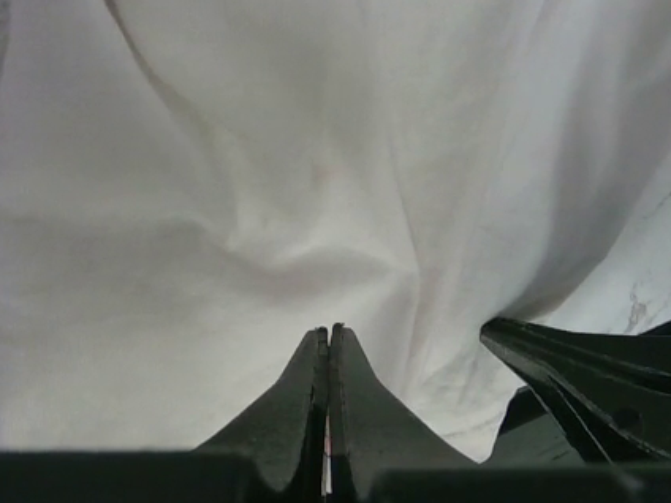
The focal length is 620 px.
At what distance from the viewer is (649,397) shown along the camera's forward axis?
19.1cm

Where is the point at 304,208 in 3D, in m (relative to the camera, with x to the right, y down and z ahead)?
(-0.009, -0.012, 0.178)

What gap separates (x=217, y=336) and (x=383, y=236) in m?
0.060

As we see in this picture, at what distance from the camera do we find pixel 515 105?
0.194 metres

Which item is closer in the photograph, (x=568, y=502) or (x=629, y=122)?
(x=568, y=502)

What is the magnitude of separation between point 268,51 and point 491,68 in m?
0.069

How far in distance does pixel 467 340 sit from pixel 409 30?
142 millimetres

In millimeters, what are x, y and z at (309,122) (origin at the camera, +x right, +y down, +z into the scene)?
(-7, -34, 165)

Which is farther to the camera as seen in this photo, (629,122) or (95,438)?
(629,122)

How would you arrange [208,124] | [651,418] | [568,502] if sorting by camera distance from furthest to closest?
1. [651,418]
2. [208,124]
3. [568,502]

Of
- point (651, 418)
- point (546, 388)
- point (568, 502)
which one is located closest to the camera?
point (568, 502)

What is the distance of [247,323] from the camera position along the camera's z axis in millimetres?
194

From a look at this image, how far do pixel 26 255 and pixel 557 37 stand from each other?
160mm

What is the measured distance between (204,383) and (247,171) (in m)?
0.077

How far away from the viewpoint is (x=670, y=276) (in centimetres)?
32.5

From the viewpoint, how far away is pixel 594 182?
23.6 cm

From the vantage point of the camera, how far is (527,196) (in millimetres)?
222

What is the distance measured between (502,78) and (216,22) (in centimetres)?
8.8

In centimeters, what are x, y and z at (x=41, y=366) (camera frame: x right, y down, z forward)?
(-8.0, 3.1, 16.7)

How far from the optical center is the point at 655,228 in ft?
0.934

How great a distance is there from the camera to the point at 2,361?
16.1cm

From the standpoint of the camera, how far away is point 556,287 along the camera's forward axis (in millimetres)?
266

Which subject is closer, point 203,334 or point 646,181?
point 203,334
